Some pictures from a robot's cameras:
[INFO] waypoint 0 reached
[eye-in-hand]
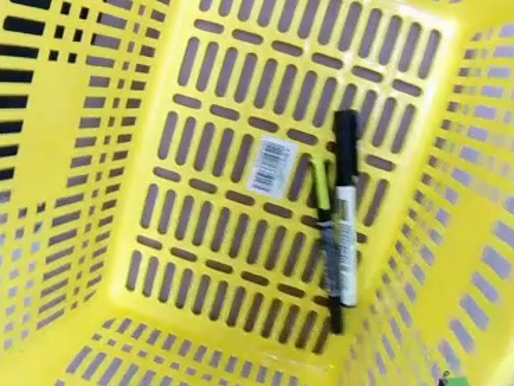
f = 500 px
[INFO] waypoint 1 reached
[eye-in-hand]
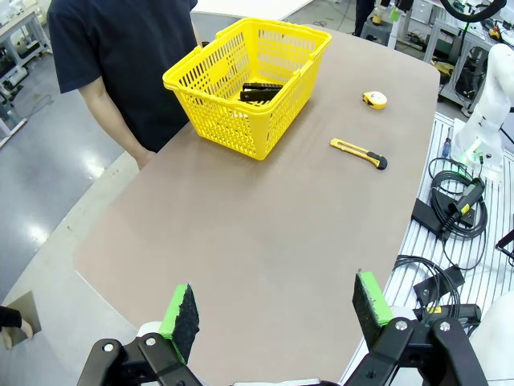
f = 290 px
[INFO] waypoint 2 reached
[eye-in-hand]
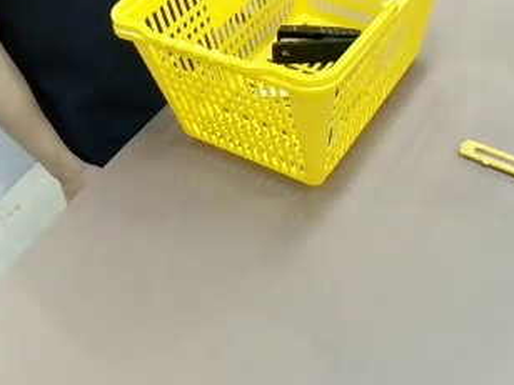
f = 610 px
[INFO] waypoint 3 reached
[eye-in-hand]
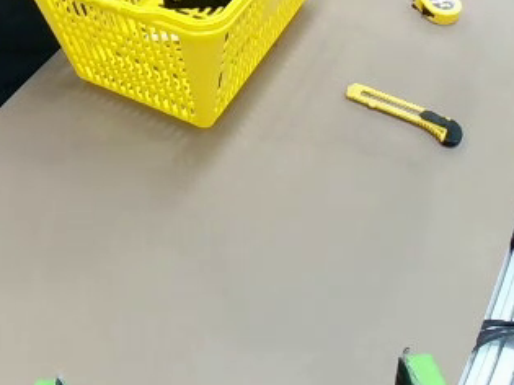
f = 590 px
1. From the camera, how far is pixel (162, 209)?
Approximately 59.8 centimetres.
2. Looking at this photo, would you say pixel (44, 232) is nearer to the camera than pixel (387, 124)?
Yes.
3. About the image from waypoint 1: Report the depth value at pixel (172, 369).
Approximately 8.2 centimetres.
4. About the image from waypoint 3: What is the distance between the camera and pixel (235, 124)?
Approximately 66.2 centimetres.
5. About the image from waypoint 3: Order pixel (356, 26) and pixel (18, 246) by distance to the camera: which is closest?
Pixel (18, 246).
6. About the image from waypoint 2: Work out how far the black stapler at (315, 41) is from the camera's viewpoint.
Approximately 78.3 centimetres.
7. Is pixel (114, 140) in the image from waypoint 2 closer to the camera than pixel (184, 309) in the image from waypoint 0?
No.
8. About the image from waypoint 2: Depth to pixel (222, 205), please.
Approximately 65.9 centimetres.
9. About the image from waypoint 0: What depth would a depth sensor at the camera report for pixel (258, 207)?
Approximately 34.7 centimetres.
